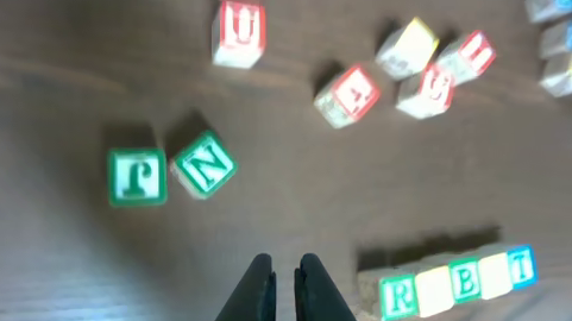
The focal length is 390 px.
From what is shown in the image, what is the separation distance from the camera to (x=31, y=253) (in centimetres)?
22.2

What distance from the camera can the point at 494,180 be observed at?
0.364 metres

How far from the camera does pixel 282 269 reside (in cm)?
27.8

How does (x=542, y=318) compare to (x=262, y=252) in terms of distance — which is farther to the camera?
(x=542, y=318)

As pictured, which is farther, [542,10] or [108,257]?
[542,10]

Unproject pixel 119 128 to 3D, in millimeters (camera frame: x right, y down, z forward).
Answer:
(-107, -20, 245)

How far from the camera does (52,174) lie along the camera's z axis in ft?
0.752

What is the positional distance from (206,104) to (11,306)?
163mm

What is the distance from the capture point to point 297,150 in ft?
0.956

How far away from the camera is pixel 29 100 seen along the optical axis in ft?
0.747

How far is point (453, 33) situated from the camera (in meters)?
0.365

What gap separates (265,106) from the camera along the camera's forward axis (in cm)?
28.5

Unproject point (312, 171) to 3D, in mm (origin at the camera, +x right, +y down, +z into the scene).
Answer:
(20, 8, 294)

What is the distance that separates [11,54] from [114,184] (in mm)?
106

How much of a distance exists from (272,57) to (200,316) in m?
0.189

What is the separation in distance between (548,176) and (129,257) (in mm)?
399

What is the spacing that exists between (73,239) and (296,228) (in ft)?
0.476

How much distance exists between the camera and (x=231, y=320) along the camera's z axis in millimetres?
66

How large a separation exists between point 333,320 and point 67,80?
0.236 meters

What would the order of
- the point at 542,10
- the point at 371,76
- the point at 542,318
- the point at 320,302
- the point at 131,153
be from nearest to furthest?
the point at 320,302 < the point at 131,153 < the point at 371,76 < the point at 542,318 < the point at 542,10

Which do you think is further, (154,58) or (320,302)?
(154,58)

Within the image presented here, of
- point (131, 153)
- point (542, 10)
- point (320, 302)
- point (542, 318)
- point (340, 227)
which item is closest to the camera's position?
point (320, 302)

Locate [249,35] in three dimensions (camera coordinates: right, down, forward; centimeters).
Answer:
(-2.5, -8.3, 25.2)
